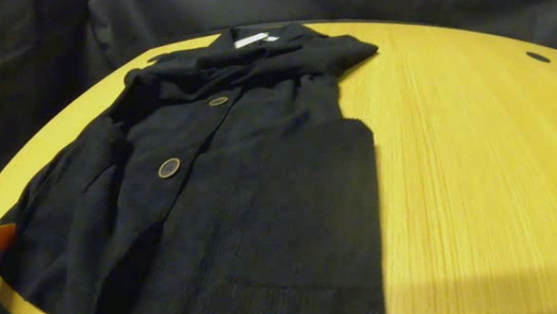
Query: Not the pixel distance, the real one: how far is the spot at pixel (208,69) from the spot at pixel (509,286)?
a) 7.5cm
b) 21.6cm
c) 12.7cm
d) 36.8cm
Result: d
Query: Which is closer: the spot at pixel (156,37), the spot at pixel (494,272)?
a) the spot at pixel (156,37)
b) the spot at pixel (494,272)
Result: b
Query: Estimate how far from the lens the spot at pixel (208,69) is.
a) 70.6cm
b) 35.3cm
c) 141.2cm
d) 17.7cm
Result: b
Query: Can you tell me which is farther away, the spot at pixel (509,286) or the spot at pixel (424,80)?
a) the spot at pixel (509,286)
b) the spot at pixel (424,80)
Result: b
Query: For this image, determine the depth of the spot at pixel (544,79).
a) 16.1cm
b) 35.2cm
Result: b
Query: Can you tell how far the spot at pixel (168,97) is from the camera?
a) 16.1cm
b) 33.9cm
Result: b
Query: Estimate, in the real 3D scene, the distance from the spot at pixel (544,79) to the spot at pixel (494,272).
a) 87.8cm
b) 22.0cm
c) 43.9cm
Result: c
